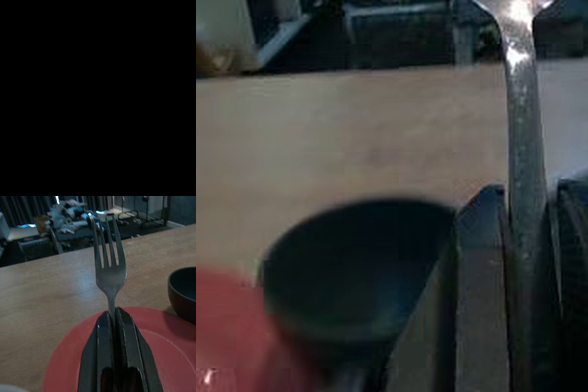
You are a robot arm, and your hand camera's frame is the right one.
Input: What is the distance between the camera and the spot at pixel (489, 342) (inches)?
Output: Depth: 2.9 in.
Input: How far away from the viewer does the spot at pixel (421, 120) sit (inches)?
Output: Looks like 21.2 in.
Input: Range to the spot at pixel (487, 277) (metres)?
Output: Estimated at 0.079 m.
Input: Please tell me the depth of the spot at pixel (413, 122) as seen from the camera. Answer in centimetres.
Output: 53.8 cm or so.
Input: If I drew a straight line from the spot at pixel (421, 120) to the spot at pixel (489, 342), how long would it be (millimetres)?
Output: My estimate is 473 mm.
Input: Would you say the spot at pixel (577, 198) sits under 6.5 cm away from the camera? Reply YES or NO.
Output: NO
